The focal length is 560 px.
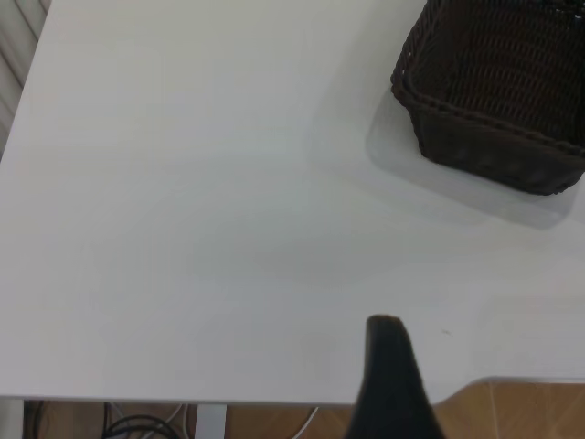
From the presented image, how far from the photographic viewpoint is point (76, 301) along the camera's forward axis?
0.499m

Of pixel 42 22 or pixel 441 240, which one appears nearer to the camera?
pixel 441 240

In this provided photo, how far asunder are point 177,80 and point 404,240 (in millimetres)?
299

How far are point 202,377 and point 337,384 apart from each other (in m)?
0.113

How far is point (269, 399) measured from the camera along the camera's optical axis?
46.3 centimetres

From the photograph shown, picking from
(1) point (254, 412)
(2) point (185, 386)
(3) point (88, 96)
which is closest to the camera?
(2) point (185, 386)

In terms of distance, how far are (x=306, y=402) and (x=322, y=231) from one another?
0.156m

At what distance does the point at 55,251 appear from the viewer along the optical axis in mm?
519

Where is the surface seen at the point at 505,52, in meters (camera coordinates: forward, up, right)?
(0.617, 0.190, 0.225)

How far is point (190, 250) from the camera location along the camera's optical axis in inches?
20.50

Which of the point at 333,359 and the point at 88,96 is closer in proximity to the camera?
the point at 333,359

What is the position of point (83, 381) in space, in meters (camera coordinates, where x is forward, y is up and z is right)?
(0.468, -0.129, -0.178)

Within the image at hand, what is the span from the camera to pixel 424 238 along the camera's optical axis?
0.527 metres

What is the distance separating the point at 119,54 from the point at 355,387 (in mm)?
435

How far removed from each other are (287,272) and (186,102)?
22.1cm

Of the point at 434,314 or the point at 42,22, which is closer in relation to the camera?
the point at 434,314

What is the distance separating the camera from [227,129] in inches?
22.85

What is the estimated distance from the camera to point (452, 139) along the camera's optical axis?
50.1cm

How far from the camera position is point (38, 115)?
58.6cm

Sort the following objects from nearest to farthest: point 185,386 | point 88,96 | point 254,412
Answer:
point 185,386 → point 88,96 → point 254,412

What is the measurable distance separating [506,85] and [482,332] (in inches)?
10.69

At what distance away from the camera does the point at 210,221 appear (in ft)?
1.751

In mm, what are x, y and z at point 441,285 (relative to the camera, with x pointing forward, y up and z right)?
(507, -54, 129)
